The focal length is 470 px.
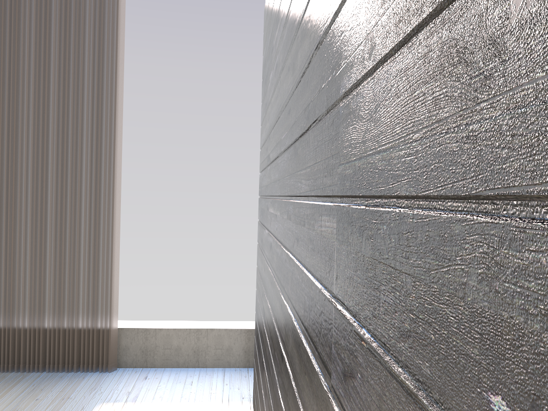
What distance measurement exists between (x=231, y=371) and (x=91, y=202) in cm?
140

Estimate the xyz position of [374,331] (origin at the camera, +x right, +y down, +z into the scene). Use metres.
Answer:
(0.09, 0.11, 0.43)

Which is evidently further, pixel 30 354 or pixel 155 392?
pixel 30 354

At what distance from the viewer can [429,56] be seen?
325 mm

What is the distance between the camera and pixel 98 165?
9.71 feet

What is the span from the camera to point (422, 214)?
1.09 feet

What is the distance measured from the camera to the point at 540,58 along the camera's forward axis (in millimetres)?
206

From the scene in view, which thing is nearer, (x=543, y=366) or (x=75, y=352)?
(x=543, y=366)

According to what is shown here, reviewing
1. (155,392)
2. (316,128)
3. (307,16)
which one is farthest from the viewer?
(155,392)

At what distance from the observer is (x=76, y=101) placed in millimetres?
2940

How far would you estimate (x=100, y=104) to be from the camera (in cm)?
295

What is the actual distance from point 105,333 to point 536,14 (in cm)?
314

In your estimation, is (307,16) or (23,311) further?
(23,311)

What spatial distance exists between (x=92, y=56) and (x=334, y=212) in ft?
9.10

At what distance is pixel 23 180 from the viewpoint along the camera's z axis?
294 centimetres

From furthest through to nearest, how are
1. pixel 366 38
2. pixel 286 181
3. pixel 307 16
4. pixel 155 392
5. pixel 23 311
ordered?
pixel 23 311
pixel 155 392
pixel 286 181
pixel 307 16
pixel 366 38

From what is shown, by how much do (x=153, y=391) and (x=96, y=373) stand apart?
1.60ft

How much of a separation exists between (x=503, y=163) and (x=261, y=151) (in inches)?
88.0

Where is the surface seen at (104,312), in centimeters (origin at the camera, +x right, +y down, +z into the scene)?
(-107, 67, 300)

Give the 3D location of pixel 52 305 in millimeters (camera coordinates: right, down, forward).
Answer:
(-1380, 624, 2952)

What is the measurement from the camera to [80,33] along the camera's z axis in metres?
2.95

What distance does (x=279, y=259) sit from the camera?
133 centimetres

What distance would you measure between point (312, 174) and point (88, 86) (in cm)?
255
